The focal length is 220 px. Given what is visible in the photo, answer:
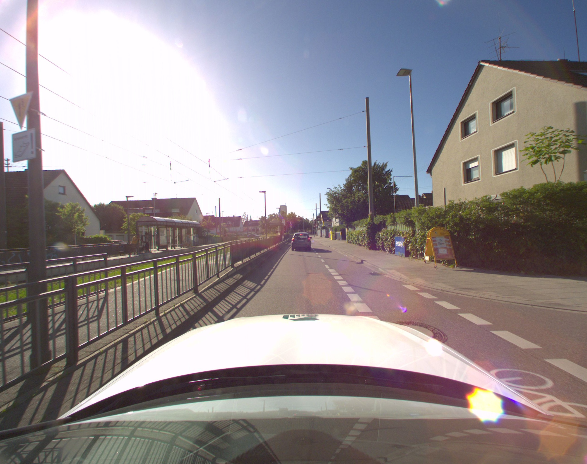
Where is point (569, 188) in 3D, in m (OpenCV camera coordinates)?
(7.61, -1.18, 6.15)

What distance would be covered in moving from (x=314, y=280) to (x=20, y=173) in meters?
39.7

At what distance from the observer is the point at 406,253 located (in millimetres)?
11062

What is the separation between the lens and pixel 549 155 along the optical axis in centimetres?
954

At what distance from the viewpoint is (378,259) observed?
35.0 feet

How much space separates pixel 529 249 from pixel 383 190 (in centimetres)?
1757

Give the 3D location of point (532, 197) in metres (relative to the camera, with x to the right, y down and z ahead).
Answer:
(6.75, -0.94, 6.30)

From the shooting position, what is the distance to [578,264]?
19.9ft

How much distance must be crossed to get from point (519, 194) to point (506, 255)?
189cm

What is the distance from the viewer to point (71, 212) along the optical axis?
19248mm

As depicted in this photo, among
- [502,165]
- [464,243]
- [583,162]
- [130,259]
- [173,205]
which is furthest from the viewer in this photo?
[173,205]

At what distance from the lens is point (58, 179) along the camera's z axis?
2598cm

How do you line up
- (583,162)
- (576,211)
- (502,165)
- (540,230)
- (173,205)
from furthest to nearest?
(173,205) > (502,165) > (583,162) > (540,230) > (576,211)

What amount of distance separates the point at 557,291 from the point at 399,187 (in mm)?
22634

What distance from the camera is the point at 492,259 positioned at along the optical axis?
721cm

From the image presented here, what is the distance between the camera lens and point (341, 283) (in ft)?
20.9

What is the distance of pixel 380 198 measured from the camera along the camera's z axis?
73.1 feet

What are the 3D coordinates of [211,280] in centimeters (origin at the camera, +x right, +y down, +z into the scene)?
(-249, 142, 633)

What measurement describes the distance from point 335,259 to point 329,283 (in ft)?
17.9

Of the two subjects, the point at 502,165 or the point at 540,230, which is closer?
the point at 540,230

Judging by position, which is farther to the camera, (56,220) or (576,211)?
(56,220)

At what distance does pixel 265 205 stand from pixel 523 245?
14.9 m

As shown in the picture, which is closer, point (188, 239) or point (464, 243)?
point (464, 243)
